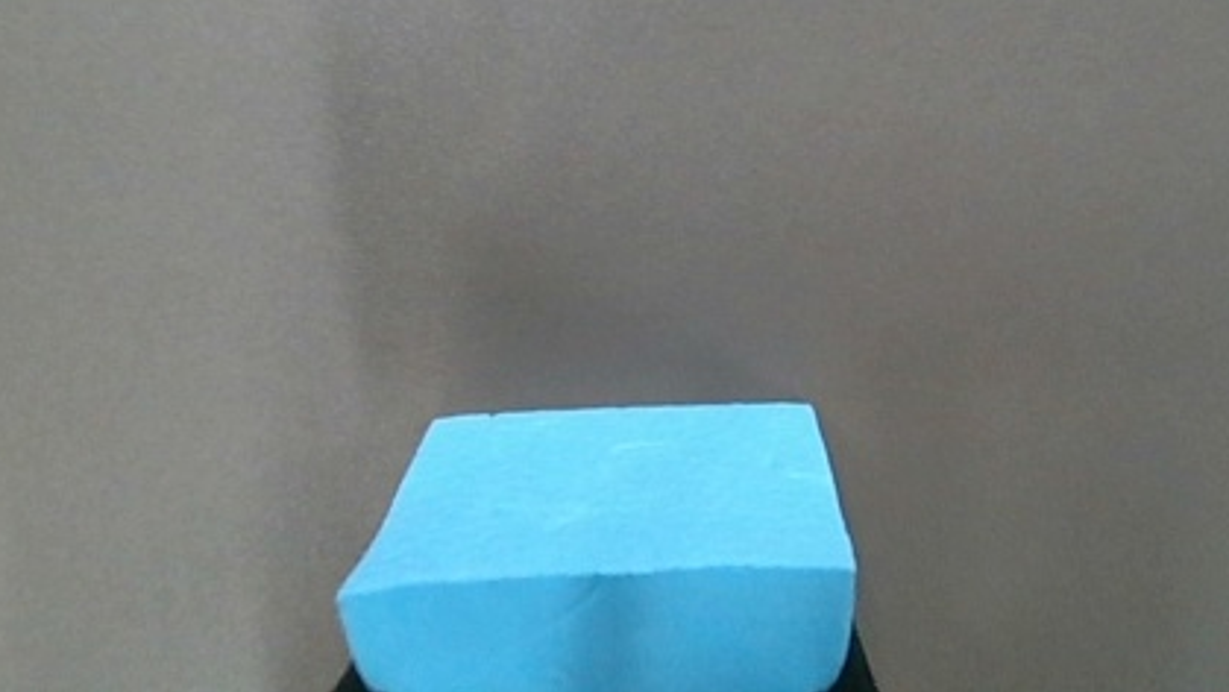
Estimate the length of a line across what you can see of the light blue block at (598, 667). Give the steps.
True span ≈ 5.2 cm
Endpoints: (359, 667), (840, 667)
Span in the image = 840 - 359 = 481 px
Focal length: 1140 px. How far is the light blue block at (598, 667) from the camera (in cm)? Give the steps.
Depth = focal length · true span / span in the image = 1140 · 5.2 / 481 = 12.3 cm
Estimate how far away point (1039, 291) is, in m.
0.181
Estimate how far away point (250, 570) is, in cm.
18.4
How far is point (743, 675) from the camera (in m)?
0.122
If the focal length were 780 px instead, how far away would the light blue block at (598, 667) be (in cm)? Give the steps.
Depth = focal length · true span / span in the image = 780 · 5.2 / 481 = 8.4 cm
